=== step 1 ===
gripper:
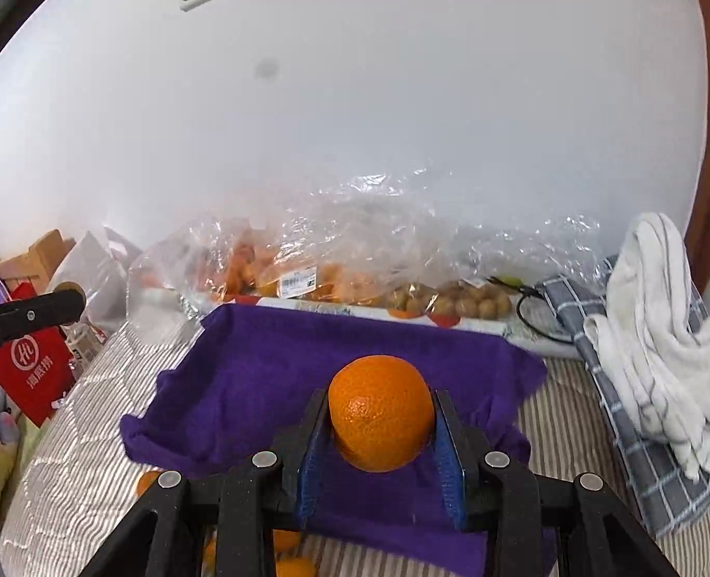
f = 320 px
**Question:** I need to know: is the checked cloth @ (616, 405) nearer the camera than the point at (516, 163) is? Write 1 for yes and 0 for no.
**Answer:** 1

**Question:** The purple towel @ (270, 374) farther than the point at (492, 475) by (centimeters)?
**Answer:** 26.3 cm

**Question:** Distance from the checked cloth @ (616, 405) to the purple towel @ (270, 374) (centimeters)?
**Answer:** 34.4 cm

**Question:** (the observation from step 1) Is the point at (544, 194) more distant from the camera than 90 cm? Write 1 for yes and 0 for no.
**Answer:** 0

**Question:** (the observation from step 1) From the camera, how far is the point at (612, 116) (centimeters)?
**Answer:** 28.1 cm

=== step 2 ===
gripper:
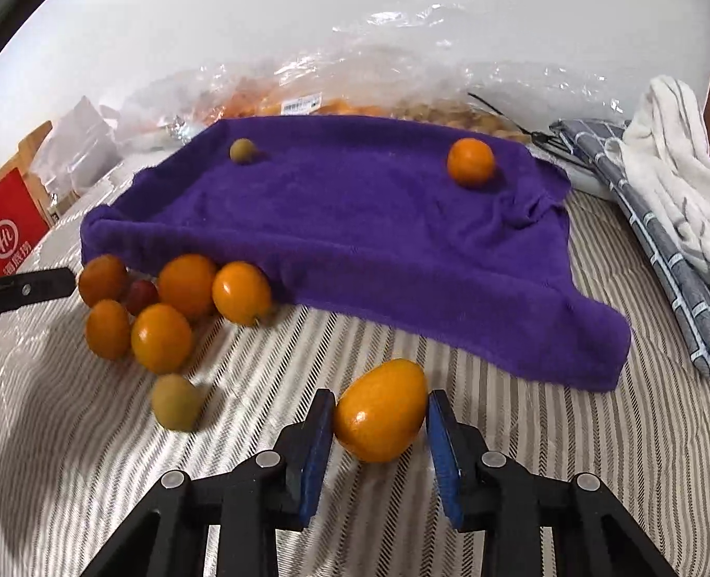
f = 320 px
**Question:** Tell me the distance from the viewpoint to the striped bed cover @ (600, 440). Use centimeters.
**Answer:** 10.8 cm

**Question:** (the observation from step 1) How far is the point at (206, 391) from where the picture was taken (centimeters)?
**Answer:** 31.2 cm

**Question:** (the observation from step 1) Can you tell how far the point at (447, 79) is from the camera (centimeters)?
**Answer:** 32.9 cm

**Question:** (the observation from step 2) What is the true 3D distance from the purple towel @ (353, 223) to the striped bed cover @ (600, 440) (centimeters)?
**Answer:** 19.8 cm

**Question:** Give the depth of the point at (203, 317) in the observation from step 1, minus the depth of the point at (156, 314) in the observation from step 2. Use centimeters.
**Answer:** 28.1 cm

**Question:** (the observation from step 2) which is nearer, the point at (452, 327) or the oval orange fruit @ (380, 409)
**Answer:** The oval orange fruit @ (380, 409)

